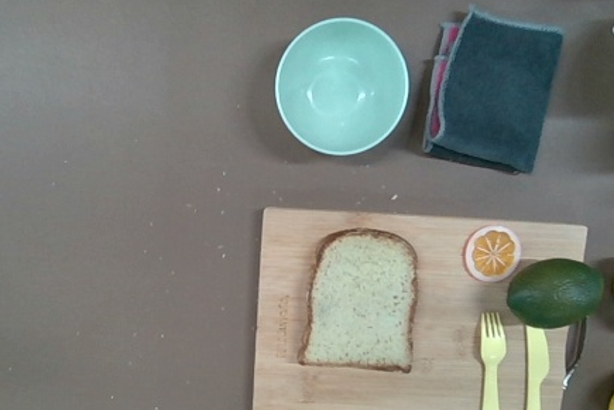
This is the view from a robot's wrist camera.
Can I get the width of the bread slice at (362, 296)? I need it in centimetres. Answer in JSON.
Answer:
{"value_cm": 10.7}
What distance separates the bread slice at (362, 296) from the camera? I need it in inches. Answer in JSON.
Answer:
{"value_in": 21.2}
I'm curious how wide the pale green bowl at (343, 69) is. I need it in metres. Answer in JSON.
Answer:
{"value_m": 0.120}
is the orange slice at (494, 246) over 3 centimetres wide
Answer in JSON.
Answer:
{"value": true}
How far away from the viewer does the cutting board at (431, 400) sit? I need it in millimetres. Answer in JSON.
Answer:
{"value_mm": 580}
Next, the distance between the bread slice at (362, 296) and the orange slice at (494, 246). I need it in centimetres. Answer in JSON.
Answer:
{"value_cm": 14.5}
